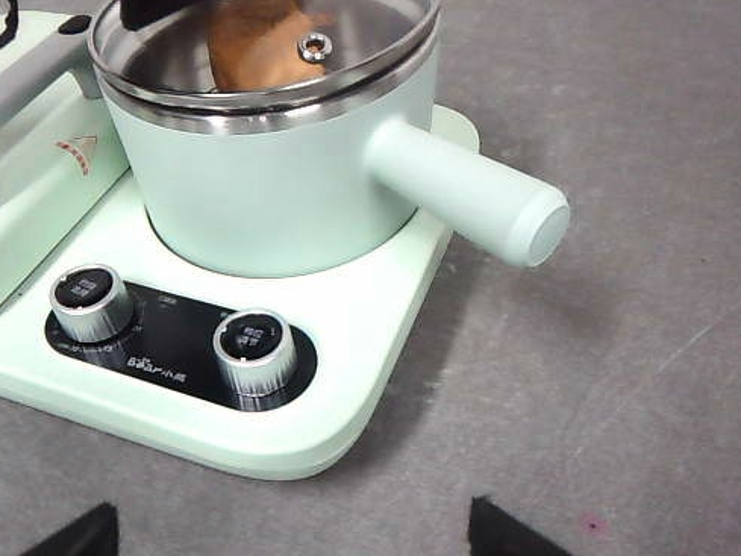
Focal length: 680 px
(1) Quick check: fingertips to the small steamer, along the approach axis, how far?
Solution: Roughly 7.4 in.
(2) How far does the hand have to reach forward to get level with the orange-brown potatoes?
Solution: Roughly 9.4 in.
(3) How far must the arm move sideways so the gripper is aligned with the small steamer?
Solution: Left: 0.3 in.
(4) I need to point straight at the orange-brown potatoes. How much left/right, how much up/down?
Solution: Left: 0.7 in; up: 3.7 in.
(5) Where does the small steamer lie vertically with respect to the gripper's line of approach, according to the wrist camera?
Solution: Up: 1.7 in.
